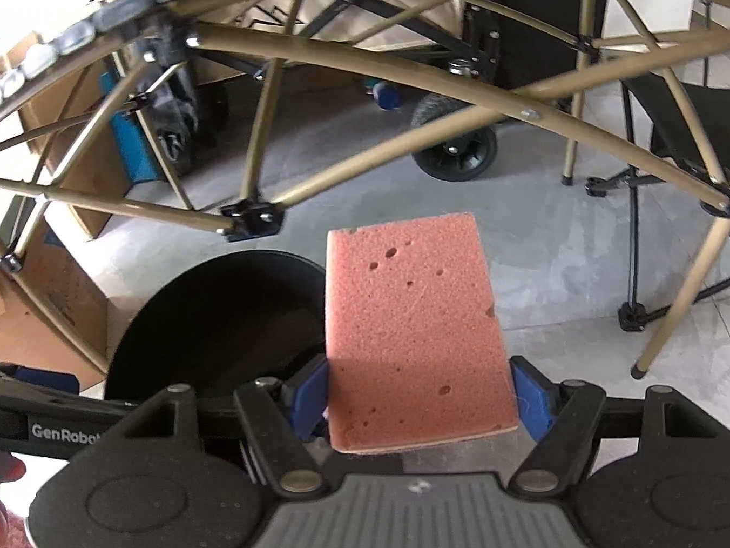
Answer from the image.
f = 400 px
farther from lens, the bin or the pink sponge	bin
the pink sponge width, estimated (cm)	6.3
